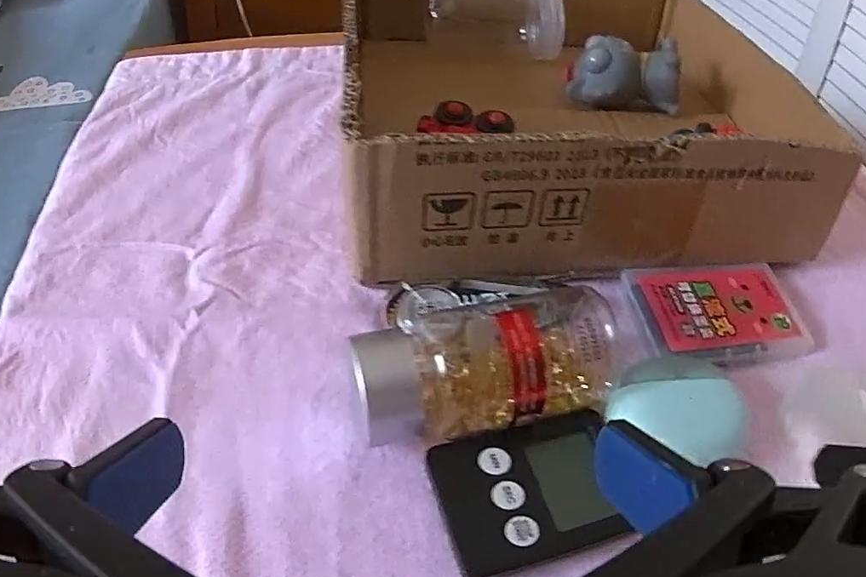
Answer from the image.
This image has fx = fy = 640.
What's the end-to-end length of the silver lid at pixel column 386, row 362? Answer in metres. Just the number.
0.038

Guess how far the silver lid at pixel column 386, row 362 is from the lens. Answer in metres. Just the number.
0.201

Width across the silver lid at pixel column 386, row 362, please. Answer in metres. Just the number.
0.020

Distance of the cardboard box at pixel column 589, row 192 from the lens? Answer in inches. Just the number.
9.8

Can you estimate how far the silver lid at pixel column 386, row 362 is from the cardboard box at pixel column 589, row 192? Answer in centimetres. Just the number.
11.3

